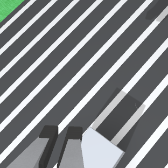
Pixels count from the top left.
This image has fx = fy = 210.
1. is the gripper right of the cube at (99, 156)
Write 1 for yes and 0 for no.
0
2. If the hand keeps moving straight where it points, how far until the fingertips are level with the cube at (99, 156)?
5.4 cm.
